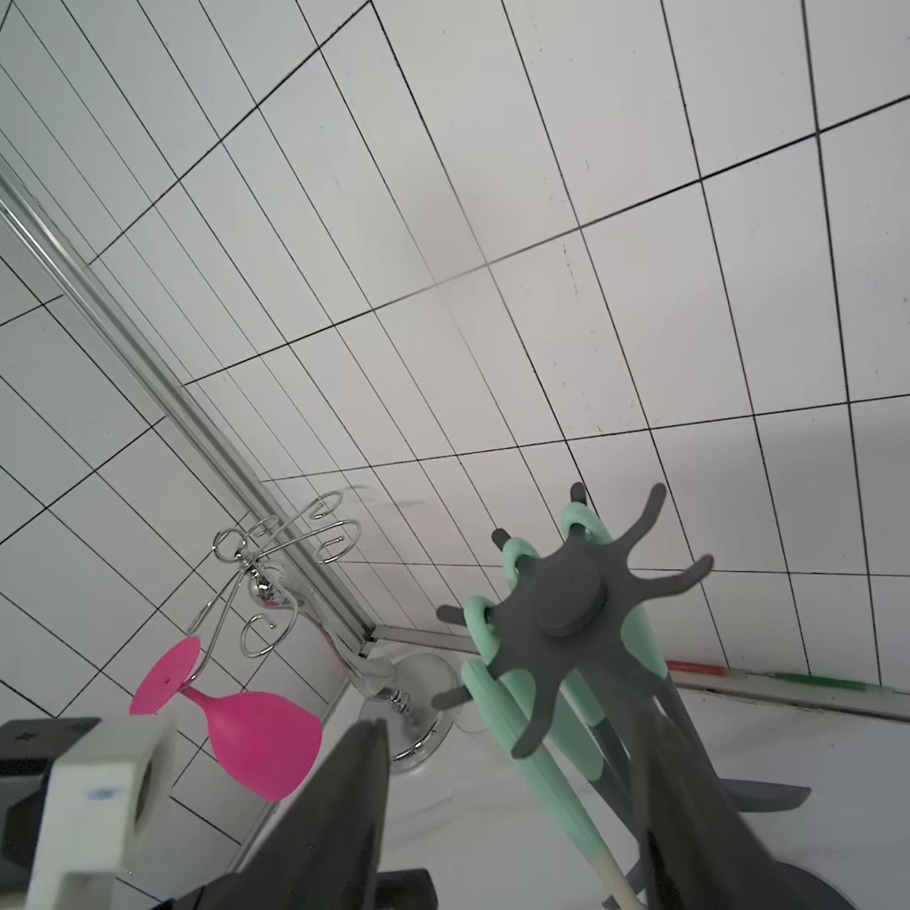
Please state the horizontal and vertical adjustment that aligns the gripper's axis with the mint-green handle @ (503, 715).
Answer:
0.002 meters left, 0.054 meters down
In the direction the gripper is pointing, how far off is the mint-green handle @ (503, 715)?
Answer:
0.048 meters
